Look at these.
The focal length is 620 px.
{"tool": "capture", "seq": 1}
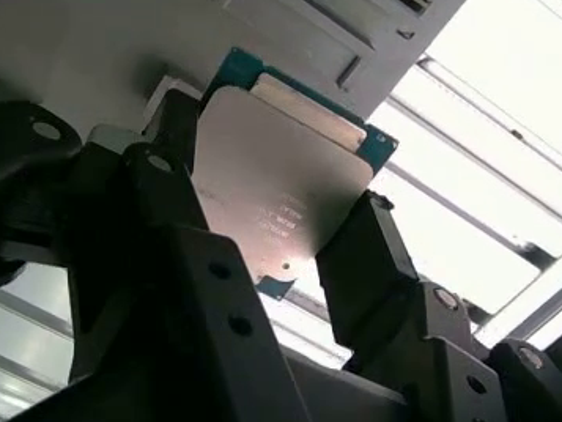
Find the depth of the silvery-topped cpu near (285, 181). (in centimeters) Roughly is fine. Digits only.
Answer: 14
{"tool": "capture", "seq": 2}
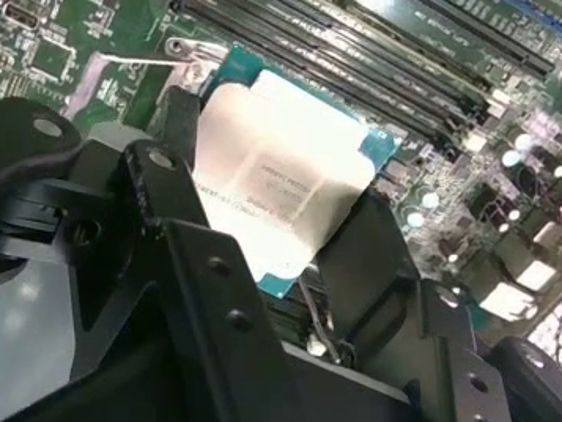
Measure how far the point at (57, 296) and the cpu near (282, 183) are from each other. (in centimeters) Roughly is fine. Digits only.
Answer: 18
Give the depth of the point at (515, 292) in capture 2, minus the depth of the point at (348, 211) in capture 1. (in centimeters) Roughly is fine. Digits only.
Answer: 16
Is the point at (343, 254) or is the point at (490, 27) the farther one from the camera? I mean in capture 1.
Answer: point at (490, 27)
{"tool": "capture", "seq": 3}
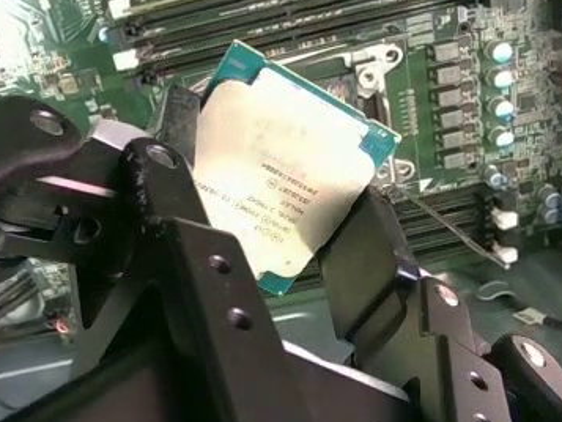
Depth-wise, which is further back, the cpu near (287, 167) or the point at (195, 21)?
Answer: point at (195, 21)
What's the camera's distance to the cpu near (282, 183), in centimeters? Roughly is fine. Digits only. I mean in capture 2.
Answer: 15
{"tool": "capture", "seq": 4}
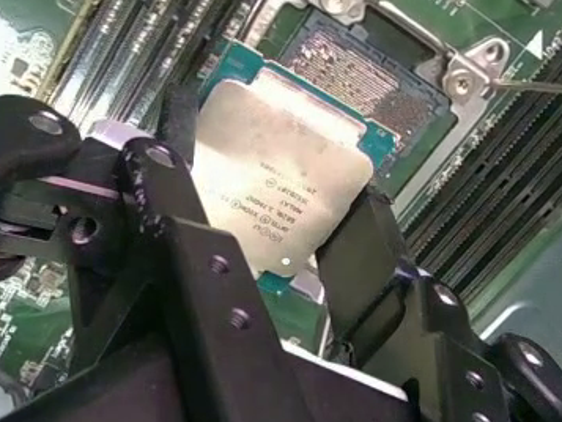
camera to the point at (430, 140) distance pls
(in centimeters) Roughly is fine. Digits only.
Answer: 20
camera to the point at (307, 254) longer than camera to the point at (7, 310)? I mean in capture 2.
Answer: no
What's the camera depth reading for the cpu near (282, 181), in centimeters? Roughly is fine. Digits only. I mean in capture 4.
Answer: 14
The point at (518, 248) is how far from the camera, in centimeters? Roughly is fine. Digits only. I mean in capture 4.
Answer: 22
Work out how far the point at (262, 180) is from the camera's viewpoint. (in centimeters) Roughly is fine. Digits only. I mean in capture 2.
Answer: 15
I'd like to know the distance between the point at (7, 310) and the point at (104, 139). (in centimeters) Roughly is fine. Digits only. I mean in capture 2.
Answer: 17
